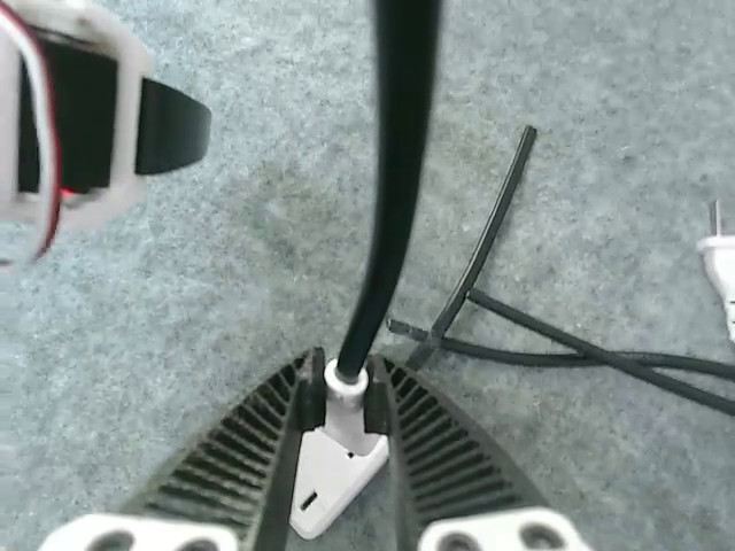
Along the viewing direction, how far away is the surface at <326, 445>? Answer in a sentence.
Relative to the camera, the surface at <326, 445> sits at a depth of 16.8 cm.
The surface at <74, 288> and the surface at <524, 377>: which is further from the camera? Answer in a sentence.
For the surface at <74, 288> versus the surface at <524, 377>, the deeper object is the surface at <74, 288>.
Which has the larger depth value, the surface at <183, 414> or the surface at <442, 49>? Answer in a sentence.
As for the surface at <183, 414> and the surface at <442, 49>, the farther away is the surface at <442, 49>.
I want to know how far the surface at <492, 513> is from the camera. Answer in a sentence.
Measured from the camera, the surface at <492, 513> is 7.8 cm away.
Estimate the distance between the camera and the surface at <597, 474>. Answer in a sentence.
The surface at <597, 474> lies at roughly 17.6 cm from the camera.
